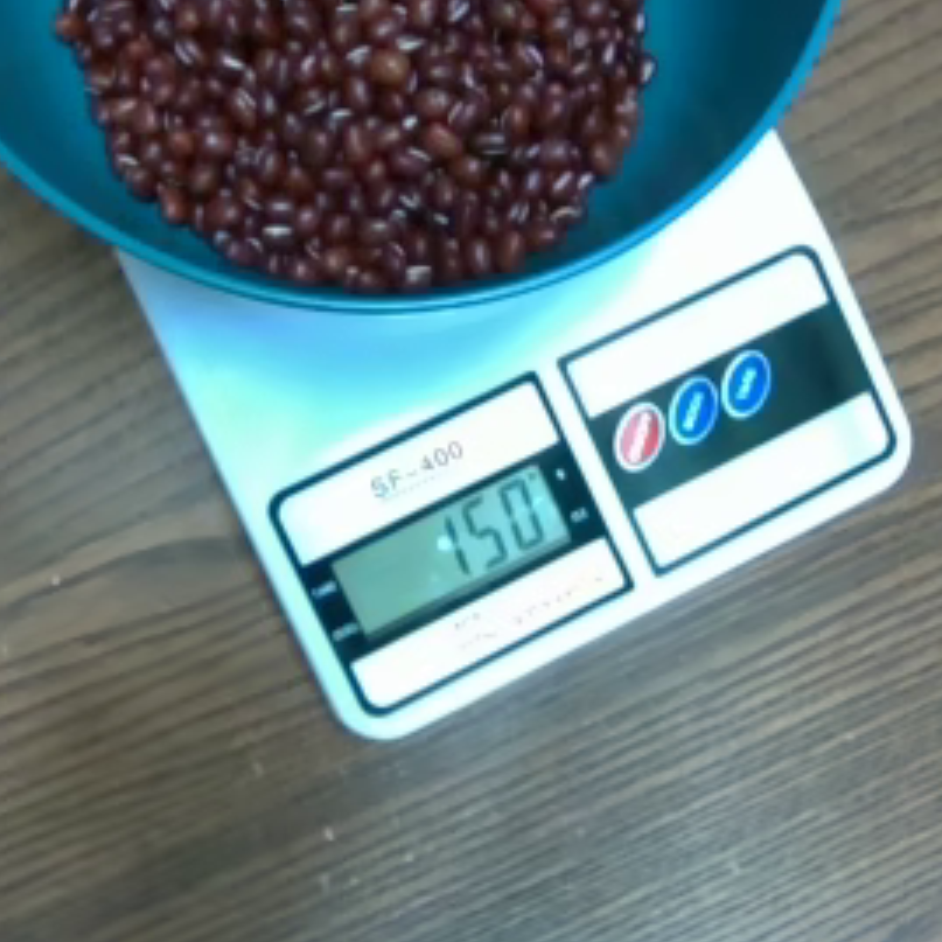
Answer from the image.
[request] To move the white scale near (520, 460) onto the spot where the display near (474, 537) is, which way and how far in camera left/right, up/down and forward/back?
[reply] Left 10 mm, down 18 mm and forward 1 mm.
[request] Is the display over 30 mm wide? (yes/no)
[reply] No.
